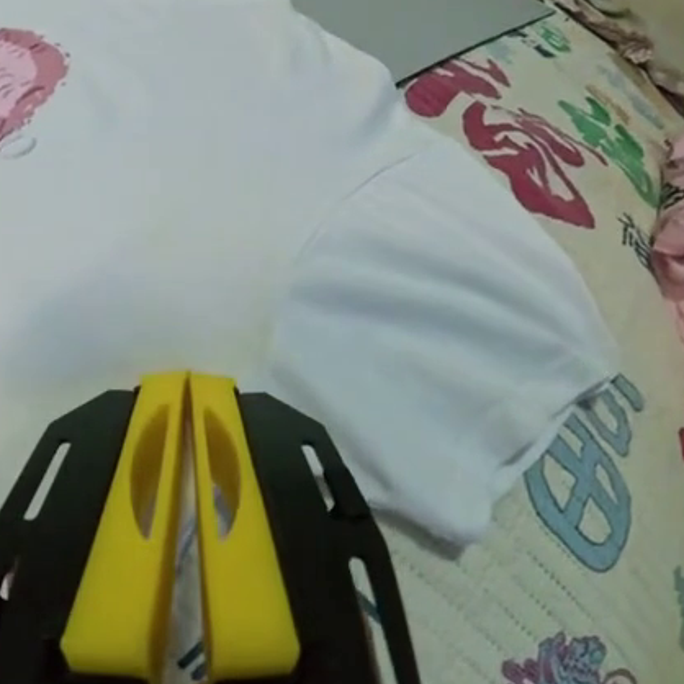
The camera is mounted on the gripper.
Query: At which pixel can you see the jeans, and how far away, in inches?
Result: I can't find the jeans in this picture.
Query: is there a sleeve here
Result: yes
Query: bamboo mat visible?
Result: no
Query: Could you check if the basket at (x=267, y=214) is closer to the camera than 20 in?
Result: I don't see any basket in this image.
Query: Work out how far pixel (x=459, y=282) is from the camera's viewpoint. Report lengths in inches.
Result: 15.2 in
